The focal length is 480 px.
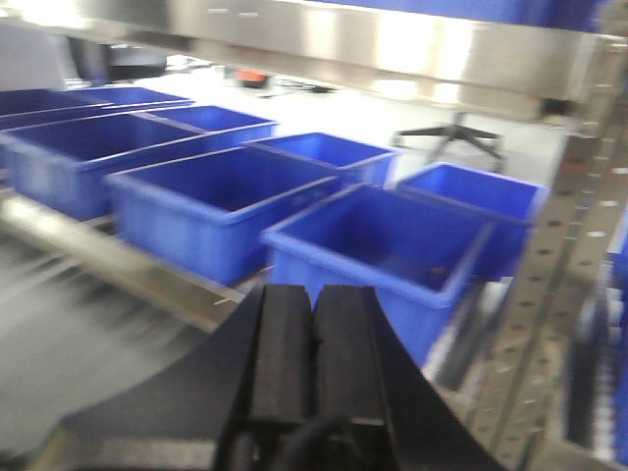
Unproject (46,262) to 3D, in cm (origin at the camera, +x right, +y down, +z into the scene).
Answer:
(-93.4, 17.6, 177.7)

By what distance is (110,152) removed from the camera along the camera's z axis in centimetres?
158.1

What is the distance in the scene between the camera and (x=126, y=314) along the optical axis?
153.8cm

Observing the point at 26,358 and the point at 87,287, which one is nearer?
the point at 26,358

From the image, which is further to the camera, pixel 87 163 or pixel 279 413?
pixel 87 163

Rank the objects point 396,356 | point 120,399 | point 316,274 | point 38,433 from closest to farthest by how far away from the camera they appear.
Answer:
point 120,399, point 396,356, point 316,274, point 38,433

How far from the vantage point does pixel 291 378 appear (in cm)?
9.0

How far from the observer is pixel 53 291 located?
1.618 metres

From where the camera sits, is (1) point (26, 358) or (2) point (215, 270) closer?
(2) point (215, 270)

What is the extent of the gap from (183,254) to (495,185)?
0.991m

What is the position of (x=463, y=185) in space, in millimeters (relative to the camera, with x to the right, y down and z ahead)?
(499, -88, 1514)

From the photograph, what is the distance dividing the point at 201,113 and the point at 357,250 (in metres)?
1.047

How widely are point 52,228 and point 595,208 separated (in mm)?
1119

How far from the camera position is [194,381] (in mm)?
79

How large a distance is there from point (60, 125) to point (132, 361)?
2.339 ft

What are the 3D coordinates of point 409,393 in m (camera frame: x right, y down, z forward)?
(0.018, 0.031, 0.083)

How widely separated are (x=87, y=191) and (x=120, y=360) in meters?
0.482

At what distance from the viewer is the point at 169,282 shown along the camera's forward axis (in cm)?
110.3

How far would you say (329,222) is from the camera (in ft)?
3.757

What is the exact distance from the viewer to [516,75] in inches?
21.70

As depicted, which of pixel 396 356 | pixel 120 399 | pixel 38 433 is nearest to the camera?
pixel 120 399

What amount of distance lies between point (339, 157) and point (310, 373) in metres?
1.710

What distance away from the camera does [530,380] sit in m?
0.810
